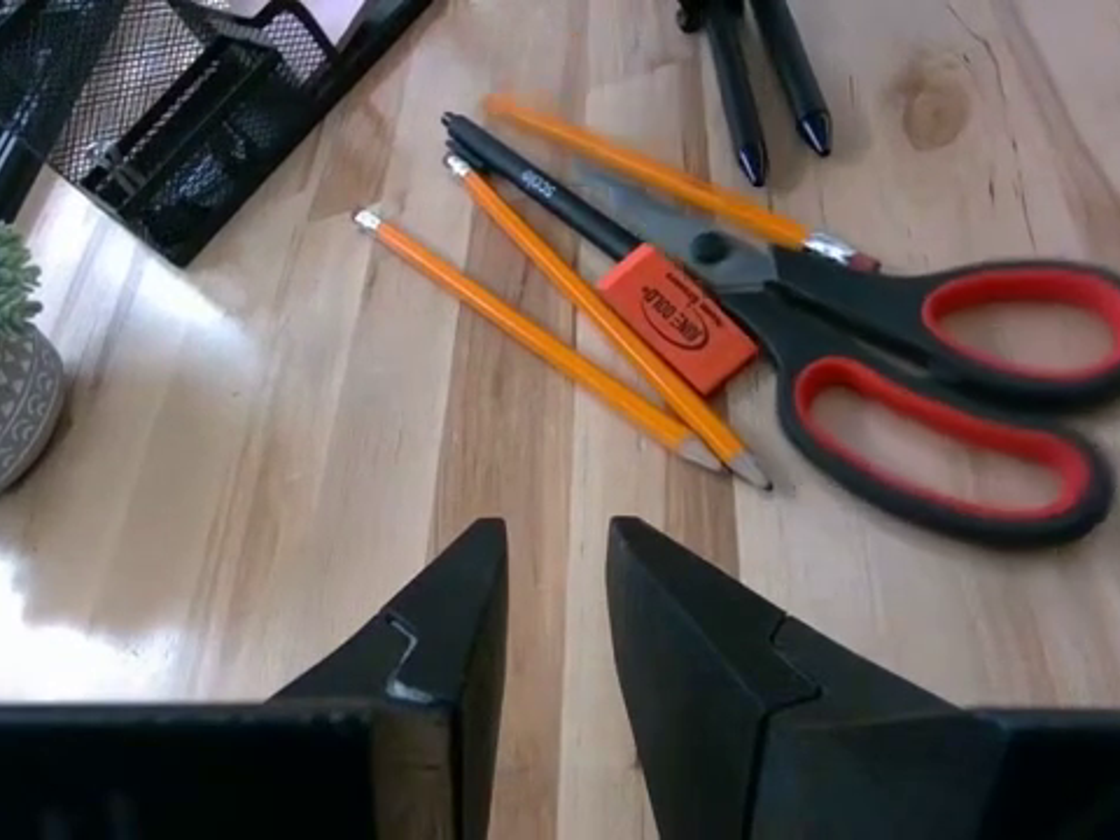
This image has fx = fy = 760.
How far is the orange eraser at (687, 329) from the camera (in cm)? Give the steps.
Actual span ≈ 4.7 cm
Edge pixels: (620, 262), (732, 374)
Apparent span = √((732 − 620)² + (374 − 262)²) = 158 px
Distance = focal length × actual span / apparent span = 760 × 4.7 / 158 = 22.6 cm
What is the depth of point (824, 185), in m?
0.229
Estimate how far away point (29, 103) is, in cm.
33.4
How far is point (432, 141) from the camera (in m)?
0.321
